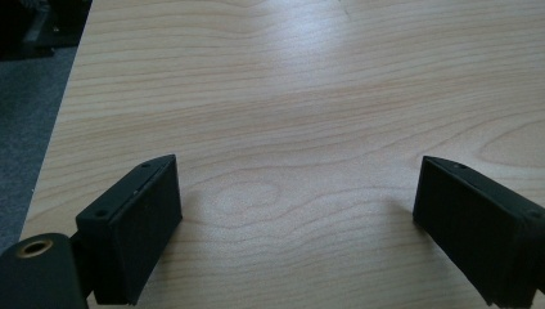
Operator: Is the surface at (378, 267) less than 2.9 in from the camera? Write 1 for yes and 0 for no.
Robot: 0
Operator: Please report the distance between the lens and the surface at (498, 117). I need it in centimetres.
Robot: Somewhere near 12.4 cm.
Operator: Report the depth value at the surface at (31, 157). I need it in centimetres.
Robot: About 89.9 cm from the camera.
